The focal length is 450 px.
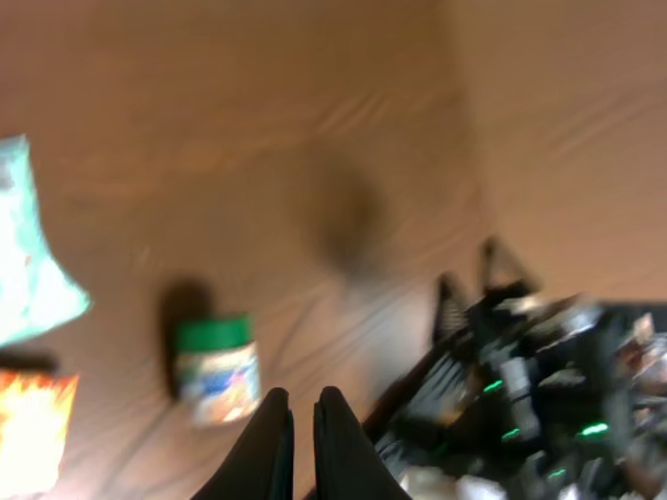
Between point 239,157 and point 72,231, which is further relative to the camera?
point 239,157

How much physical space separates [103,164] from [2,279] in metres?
0.13

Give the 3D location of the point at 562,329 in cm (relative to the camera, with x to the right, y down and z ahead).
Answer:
(20.3, 7.1, 41.7)

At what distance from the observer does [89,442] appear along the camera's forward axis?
1.115 feet

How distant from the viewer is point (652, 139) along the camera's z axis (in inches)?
33.22

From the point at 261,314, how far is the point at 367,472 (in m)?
0.44

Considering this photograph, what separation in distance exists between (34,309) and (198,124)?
23.6 cm

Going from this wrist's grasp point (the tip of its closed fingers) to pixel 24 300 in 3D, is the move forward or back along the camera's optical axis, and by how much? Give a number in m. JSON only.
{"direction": "forward", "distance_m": 0.197}

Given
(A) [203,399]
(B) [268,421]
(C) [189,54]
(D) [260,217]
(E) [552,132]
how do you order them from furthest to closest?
(E) [552,132] → (D) [260,217] → (C) [189,54] → (A) [203,399] → (B) [268,421]

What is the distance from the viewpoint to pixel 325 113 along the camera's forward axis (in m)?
0.61

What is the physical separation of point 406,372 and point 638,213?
0.56 metres

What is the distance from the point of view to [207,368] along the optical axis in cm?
36.8

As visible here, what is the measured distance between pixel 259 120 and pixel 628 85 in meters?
0.71

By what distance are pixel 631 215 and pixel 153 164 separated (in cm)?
88.3

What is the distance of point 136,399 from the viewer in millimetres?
373

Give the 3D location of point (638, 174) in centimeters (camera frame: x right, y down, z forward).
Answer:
(56.2, -14.0, 87.1)

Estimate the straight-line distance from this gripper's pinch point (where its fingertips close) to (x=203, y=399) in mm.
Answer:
305

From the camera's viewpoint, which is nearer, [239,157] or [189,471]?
[189,471]

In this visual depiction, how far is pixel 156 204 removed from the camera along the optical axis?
402 mm

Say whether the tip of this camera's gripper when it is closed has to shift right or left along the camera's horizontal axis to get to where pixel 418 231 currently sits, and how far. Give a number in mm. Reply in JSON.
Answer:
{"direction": "right", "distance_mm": 152}

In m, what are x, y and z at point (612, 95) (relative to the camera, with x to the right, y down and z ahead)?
(0.506, -0.283, 0.854)

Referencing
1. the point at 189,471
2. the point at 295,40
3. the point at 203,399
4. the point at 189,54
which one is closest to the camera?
the point at 203,399

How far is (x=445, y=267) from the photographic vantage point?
85.7 cm

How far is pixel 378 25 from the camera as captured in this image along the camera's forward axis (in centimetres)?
74.2

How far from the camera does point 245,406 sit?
385mm

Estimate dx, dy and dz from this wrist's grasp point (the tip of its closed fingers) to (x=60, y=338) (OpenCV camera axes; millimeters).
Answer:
(-202, 34, 235)

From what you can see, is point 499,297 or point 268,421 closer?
point 268,421
